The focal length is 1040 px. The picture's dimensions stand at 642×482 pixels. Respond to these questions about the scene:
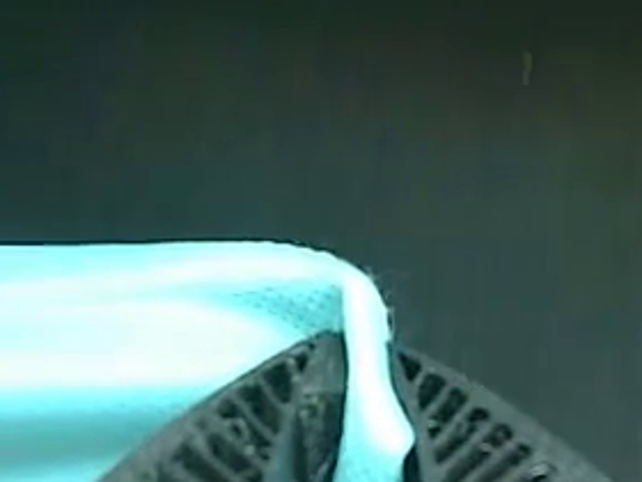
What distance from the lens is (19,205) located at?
0.872 ft

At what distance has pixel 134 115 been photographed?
270mm

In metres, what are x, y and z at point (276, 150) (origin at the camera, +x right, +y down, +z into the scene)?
(-0.012, -0.023, 0.269)

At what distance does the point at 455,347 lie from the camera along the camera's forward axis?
0.259 meters

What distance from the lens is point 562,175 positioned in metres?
0.269

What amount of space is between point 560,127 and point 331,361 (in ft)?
0.533

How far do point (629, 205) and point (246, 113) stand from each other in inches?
4.04

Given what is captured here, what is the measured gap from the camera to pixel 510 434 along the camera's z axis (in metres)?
0.108

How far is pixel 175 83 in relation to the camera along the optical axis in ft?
0.892

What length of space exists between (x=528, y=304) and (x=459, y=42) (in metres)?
0.072

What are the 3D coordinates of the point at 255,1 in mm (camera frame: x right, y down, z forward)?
(-17, -64, 276)

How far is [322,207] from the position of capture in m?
0.266

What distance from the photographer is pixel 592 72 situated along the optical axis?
27.4 cm

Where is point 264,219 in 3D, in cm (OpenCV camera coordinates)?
(-1.4, -0.6, 26.5)

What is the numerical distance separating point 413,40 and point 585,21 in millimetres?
48

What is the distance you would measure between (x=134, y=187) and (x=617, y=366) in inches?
5.12

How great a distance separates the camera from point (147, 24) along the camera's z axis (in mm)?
274
